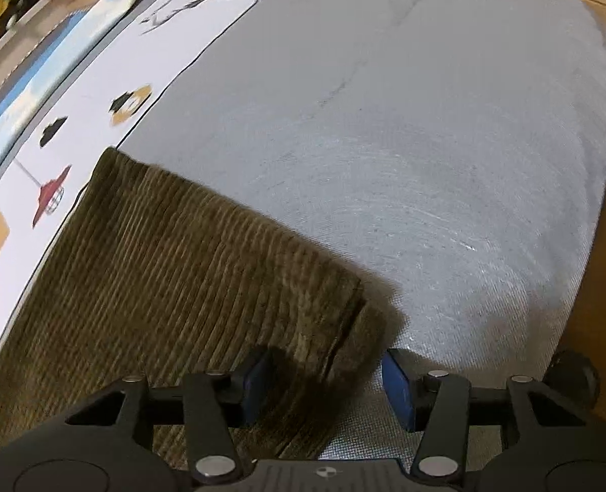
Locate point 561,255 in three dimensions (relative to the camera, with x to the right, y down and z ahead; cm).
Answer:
(12.7, 0.3, 15.6)

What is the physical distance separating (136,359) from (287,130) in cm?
17.4

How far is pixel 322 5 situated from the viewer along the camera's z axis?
13.16 inches

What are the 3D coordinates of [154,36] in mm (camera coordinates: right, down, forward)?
(-218, -304, 458)

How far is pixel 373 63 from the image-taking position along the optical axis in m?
0.260

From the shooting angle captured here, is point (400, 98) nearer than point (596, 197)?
No

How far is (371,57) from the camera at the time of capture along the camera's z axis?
26.5 centimetres

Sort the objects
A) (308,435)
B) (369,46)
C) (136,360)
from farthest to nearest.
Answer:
(369,46), (136,360), (308,435)

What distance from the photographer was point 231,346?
164mm

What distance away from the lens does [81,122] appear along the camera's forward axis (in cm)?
41.0

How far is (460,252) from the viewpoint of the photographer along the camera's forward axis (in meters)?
0.172

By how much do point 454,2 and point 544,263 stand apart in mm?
260

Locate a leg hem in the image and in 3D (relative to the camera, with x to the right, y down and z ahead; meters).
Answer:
[331, 312], at (0.011, 0.027, 0.151)

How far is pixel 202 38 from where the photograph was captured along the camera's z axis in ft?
1.272

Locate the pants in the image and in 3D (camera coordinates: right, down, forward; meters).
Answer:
[154, 282], at (-0.083, 0.020, 0.201)

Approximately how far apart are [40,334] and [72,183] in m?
0.202

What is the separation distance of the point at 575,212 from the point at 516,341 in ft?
0.265

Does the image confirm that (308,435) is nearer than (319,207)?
Yes

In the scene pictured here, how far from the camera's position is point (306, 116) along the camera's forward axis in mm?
254
